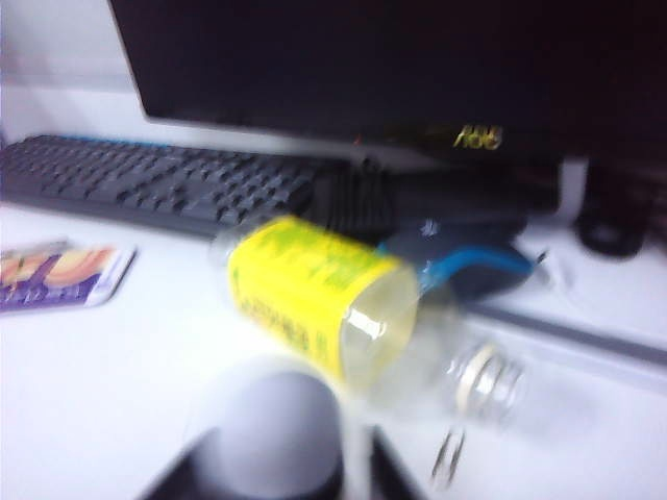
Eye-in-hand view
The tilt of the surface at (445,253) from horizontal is 19 degrees.
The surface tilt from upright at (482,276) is 3 degrees.
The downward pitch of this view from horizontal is 33 degrees.
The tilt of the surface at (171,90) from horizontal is 88 degrees.
